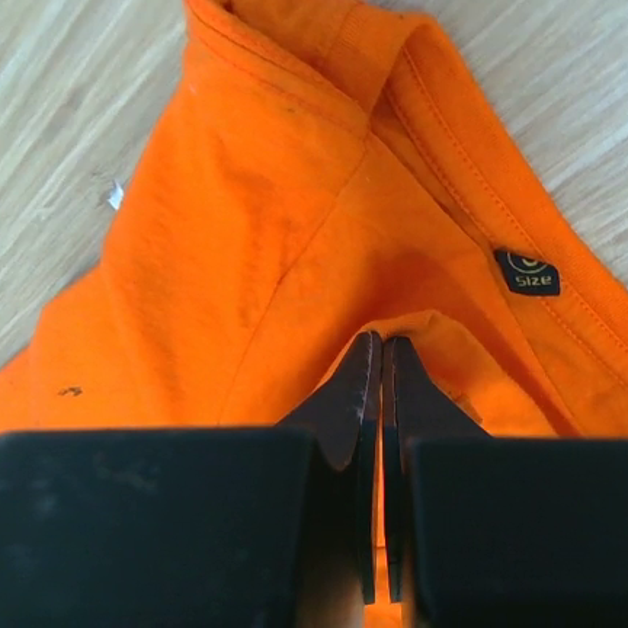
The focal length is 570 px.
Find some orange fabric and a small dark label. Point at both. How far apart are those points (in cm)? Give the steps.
Orange fabric: at (330, 183), depth ≈ 17.4 cm
Small dark label: at (531, 278), depth ≈ 17.0 cm
Difference across the image ≈ 6.7 cm
Depth difference = 17.4 - 17.0 = 0.4 cm
Total distance = √(difference across the image² + depth difference²) = √(6.7² + 0.4²) = 6.7 cm
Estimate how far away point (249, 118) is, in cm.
16.0
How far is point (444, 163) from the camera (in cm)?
16.7
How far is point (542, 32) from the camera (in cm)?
15.1
